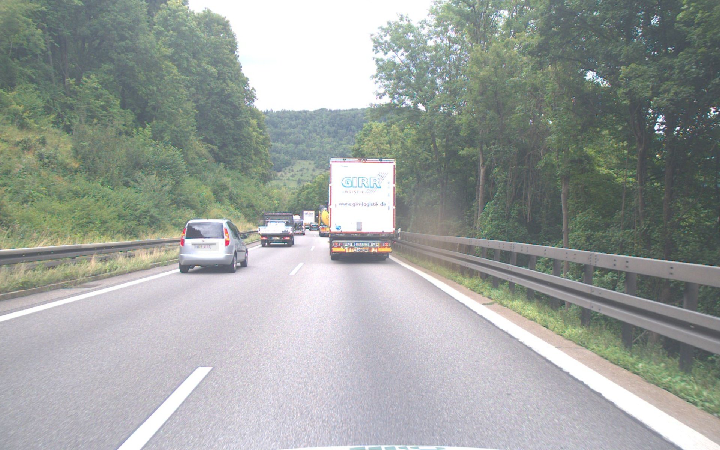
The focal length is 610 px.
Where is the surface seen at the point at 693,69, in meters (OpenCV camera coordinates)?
(7.52, -3.33, 13.90)

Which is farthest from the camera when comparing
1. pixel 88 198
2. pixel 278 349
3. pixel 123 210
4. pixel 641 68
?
pixel 123 210

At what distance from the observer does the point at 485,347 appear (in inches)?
295

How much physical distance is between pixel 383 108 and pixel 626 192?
25435mm

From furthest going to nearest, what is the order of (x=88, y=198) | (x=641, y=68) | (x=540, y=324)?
1. (x=88, y=198)
2. (x=641, y=68)
3. (x=540, y=324)

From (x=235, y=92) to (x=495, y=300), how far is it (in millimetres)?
71212

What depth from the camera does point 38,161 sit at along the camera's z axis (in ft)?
113

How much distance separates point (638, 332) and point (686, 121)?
1012 centimetres

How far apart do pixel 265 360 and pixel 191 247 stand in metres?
11.2

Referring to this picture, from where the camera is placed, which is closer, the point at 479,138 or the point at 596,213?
the point at 596,213

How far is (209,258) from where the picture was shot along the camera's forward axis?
17119mm

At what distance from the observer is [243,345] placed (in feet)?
24.3

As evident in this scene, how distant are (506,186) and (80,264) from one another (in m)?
19.3

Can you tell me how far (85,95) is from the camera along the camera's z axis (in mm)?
49046

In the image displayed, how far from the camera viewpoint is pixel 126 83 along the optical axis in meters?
52.8

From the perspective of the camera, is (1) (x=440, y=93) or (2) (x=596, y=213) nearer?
(2) (x=596, y=213)

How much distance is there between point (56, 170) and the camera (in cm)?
3408

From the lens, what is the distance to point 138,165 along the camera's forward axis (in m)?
42.0

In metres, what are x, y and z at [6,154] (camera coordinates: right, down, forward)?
(-19.35, -3.42, 32.55)

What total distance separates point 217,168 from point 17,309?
65557mm

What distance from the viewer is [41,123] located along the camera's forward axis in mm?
40060

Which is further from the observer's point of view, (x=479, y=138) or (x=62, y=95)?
(x=62, y=95)

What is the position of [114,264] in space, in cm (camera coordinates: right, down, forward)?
(-731, 120, 1764)
